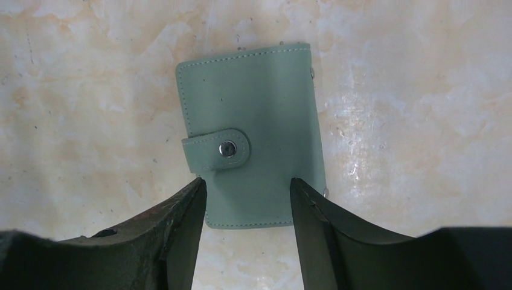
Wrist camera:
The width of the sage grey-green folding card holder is 8.1 centimetres.
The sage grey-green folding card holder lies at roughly 15.2 centimetres from the camera.
